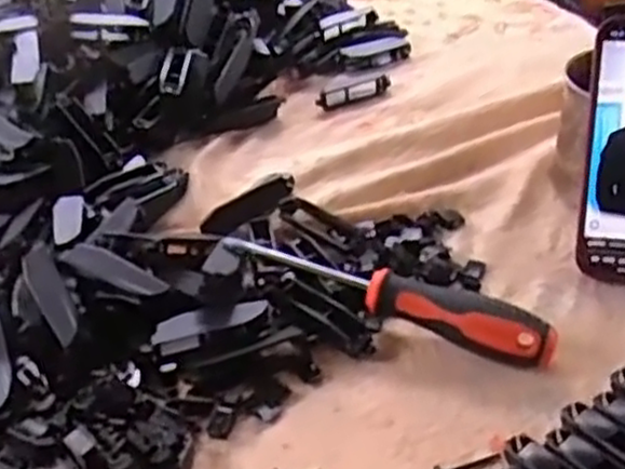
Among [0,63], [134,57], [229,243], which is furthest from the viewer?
[134,57]

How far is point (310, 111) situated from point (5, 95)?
234 millimetres

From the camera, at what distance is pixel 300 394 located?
44.0cm

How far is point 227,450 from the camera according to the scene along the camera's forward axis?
1.370ft

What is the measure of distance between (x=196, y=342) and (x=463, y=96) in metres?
0.324

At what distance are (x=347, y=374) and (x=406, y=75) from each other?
33.6 centimetres

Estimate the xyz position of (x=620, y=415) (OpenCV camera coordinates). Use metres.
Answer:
(0.157, 0.092, 0.397)

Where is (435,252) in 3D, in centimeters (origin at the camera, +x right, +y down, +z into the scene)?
(8.0, 1.2, 50.7)

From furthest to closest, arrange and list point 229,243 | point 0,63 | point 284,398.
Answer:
point 0,63
point 229,243
point 284,398

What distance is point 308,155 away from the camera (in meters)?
0.608

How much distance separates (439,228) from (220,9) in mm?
296

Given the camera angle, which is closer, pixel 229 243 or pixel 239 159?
pixel 229 243

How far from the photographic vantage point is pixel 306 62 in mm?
695

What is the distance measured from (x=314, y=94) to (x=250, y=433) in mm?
335

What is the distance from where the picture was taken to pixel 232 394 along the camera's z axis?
43.9 centimetres

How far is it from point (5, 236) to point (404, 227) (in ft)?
0.827

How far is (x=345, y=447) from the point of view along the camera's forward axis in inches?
16.21

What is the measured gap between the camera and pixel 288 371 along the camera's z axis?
45.3 cm

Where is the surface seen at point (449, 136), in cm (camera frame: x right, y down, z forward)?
(10.6, -7.6, 60.6)

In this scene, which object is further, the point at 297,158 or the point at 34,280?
the point at 297,158

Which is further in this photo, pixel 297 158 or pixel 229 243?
pixel 297 158

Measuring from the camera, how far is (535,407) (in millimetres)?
421

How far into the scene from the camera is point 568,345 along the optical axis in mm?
448
